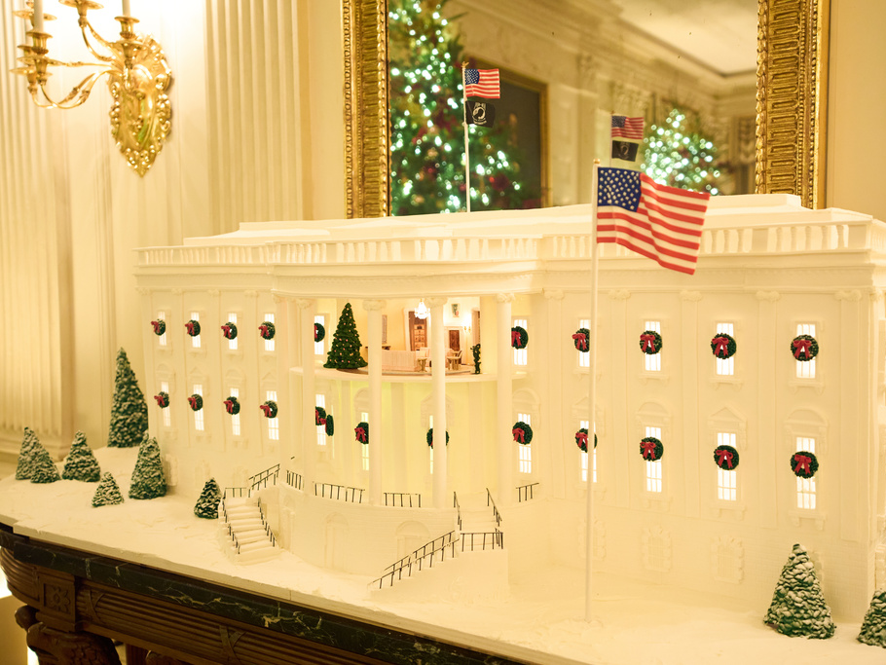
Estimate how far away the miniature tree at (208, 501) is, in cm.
193.9
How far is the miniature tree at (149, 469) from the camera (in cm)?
220.0
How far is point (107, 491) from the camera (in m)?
2.10
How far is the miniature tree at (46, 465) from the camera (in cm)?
228.2
